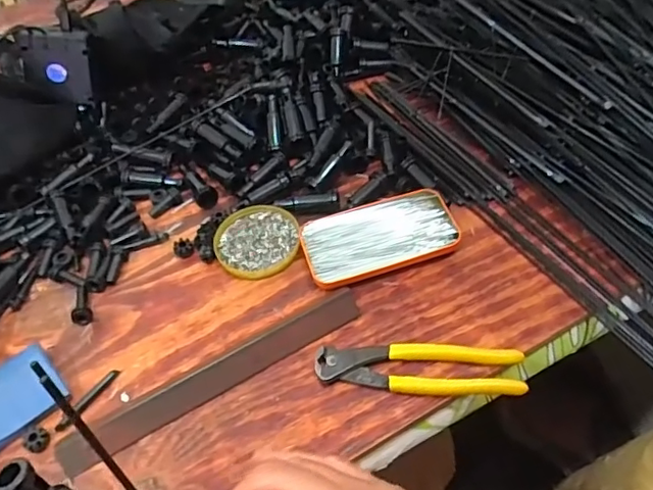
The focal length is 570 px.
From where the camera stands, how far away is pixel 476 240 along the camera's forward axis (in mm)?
551

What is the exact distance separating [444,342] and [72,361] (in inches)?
12.86

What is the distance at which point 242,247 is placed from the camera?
1.849 feet

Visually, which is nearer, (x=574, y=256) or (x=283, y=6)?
(x=574, y=256)

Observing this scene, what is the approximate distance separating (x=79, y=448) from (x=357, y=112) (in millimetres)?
440

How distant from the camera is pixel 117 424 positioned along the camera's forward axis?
45.7 centimetres

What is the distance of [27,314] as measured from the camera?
0.545 meters

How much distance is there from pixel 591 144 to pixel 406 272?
0.746 feet

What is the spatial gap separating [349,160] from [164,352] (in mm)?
276

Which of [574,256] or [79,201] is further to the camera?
[79,201]

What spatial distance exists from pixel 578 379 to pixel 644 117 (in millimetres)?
712

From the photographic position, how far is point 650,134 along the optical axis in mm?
540

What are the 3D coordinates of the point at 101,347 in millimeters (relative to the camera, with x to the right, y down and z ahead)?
(-203, 93, 514)

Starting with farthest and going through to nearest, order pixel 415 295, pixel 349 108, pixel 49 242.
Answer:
pixel 349 108 → pixel 49 242 → pixel 415 295

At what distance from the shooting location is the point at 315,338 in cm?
49.5

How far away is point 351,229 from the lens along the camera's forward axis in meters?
0.549

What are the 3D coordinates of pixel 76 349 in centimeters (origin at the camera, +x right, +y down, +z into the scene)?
(-22.7, 9.5, 51.5)

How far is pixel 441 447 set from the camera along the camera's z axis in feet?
3.440

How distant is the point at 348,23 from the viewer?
72.7 centimetres

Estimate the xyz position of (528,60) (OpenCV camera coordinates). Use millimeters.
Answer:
(213, -195, 602)

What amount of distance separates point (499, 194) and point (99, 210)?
410 millimetres

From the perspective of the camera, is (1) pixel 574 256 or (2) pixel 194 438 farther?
(1) pixel 574 256

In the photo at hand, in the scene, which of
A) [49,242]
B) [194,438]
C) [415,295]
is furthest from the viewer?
[49,242]
